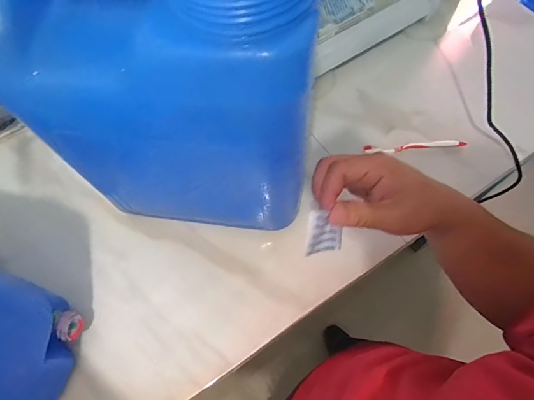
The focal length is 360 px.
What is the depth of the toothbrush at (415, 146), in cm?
66.1
